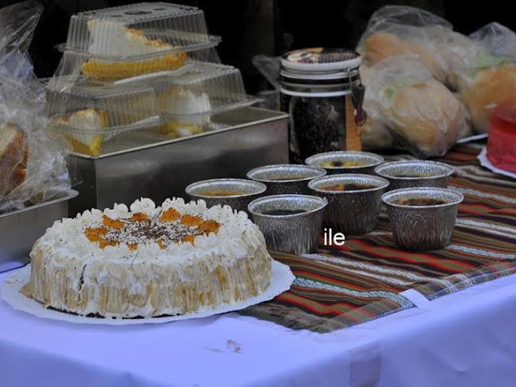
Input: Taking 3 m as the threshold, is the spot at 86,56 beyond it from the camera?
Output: No.
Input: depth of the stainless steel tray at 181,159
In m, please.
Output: About 2.12 m.
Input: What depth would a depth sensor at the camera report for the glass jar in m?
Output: About 2.21 m.
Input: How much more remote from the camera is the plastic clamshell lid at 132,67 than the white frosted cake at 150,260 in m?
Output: About 0.40 m.
